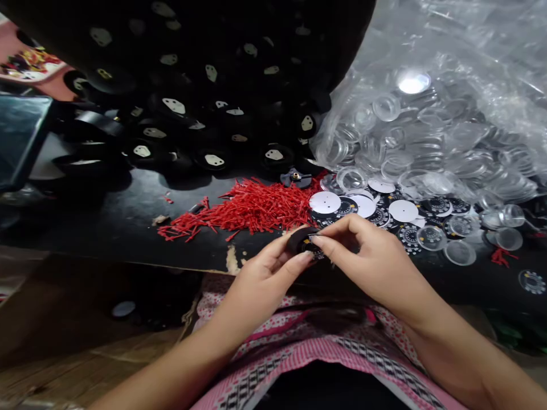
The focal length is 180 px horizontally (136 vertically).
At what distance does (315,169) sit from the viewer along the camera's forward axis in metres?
0.28

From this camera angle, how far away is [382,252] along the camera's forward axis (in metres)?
0.14

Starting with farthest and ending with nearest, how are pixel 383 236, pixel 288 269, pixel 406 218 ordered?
pixel 406 218 > pixel 288 269 > pixel 383 236

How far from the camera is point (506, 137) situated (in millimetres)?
245

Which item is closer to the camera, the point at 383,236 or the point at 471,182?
the point at 383,236

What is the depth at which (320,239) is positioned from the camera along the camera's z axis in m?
0.18

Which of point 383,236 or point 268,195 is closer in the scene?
point 383,236

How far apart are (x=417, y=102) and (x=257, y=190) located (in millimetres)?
308

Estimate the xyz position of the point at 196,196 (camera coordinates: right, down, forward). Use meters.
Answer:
(-0.109, -0.016, 0.293)

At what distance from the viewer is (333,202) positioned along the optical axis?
0.26 metres

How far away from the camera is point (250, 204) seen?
257 mm

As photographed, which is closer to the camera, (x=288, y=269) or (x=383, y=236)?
(x=383, y=236)

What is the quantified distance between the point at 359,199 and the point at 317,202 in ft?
0.21

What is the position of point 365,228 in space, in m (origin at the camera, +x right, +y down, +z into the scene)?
(0.084, 0.029, 0.157)

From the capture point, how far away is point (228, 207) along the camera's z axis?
10.46 inches

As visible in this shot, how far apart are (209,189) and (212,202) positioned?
3.1 centimetres

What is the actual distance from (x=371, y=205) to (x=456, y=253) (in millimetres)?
161

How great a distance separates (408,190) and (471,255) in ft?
0.53

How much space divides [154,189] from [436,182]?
41.5 cm

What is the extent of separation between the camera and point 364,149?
262 millimetres

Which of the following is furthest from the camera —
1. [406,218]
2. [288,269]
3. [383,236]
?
[406,218]

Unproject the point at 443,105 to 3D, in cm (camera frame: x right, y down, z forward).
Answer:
(26.3, -21.0, 24.1)

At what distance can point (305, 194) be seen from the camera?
26.6 centimetres
